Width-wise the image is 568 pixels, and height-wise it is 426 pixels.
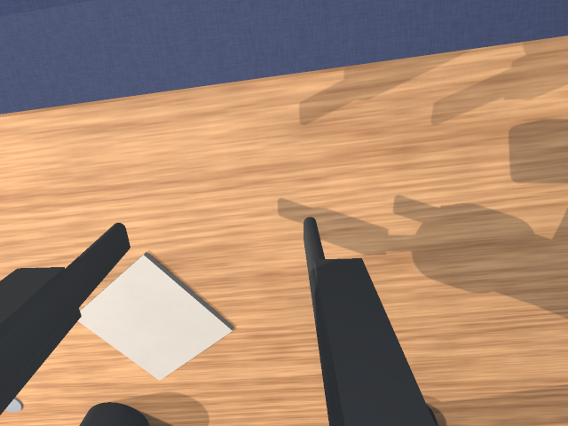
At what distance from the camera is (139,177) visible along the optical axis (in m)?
0.247

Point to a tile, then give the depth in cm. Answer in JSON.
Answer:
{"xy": [153, 318], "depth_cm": 29.7}

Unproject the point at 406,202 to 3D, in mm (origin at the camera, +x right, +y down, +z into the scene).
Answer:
(94, -8, 246)

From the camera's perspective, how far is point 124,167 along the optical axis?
245 mm

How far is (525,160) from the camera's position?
0.229 m

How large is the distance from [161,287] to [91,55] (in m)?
0.744

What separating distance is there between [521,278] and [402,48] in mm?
637

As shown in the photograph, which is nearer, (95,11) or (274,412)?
(274,412)

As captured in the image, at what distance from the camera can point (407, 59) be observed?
208 mm

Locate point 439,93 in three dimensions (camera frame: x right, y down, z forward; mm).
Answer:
(103, -79, 214)

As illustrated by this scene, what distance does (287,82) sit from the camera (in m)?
0.216

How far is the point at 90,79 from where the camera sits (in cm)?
79.1

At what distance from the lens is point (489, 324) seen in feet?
0.948

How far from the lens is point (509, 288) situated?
0.273 meters

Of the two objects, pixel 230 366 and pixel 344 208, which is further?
pixel 230 366

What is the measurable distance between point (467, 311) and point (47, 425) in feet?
1.560

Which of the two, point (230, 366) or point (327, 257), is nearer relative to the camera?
point (327, 257)

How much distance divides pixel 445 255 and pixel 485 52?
0.485ft

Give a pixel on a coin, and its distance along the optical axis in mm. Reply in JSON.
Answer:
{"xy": [14, 406], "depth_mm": 362}
